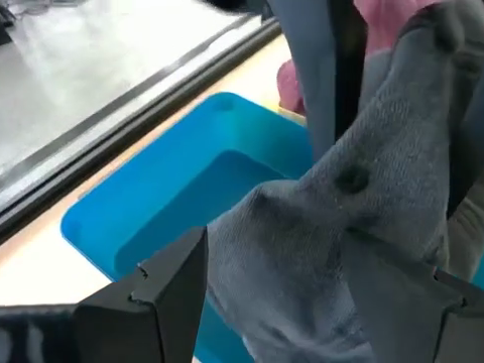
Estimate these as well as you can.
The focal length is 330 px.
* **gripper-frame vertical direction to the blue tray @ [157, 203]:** down
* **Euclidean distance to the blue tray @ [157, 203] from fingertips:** 225 mm
